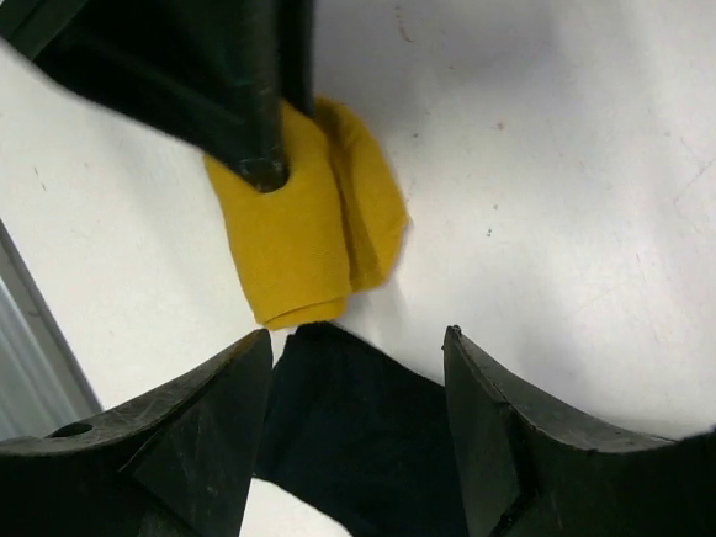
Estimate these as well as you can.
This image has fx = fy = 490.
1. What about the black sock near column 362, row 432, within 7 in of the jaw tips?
yes
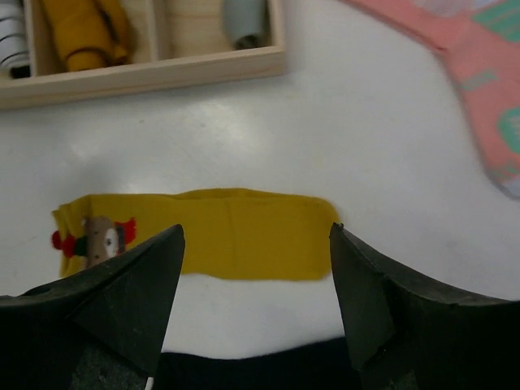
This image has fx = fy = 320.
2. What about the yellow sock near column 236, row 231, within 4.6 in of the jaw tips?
no
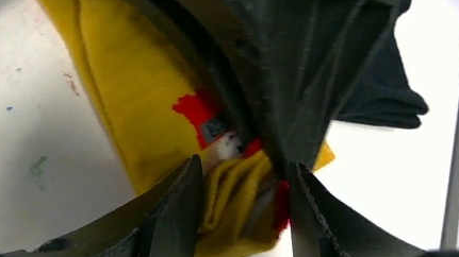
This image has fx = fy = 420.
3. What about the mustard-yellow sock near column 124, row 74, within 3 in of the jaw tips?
yes
